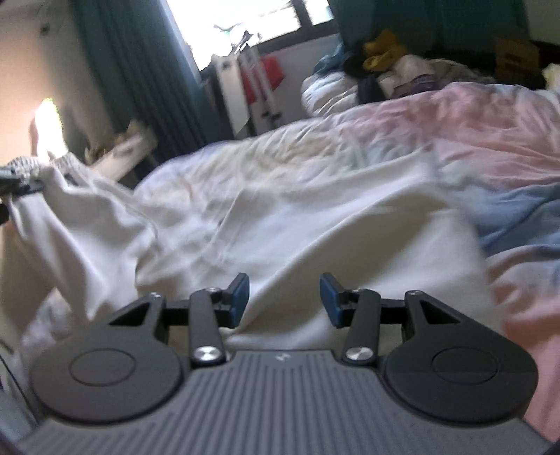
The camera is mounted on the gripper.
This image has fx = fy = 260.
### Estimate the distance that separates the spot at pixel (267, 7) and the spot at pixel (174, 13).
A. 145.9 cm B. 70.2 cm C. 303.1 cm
B

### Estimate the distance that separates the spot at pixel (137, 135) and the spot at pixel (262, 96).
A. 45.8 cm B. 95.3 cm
B

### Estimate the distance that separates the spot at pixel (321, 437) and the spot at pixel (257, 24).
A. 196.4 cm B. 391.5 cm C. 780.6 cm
A

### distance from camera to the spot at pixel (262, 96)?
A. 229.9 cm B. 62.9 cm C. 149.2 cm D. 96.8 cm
C

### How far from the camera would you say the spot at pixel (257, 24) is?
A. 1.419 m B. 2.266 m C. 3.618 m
A

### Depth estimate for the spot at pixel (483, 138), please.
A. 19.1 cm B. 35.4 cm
B

